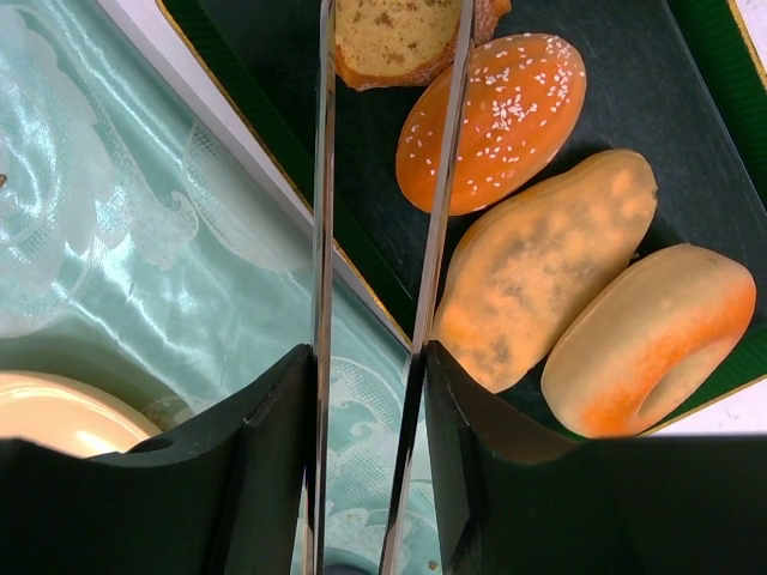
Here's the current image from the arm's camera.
<question>In a top-bottom mirrored copy of this photo, which side shows the orange bun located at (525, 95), left or right?</question>
<answer>Right.</answer>
<question>Which border of the image, right or left, is farther from the orange bun?</question>
<answer>Left.</answer>
